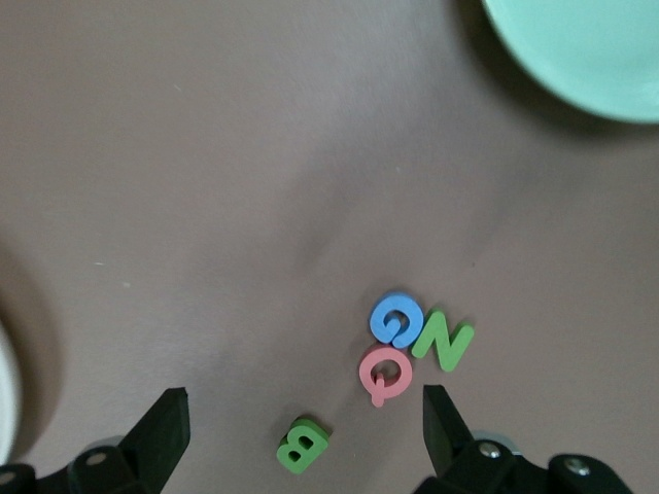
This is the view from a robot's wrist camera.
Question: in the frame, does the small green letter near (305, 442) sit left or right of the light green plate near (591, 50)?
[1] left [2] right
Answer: 1

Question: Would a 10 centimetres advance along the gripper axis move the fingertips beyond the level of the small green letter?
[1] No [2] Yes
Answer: 2

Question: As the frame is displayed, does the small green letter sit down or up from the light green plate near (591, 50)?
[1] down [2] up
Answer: 1

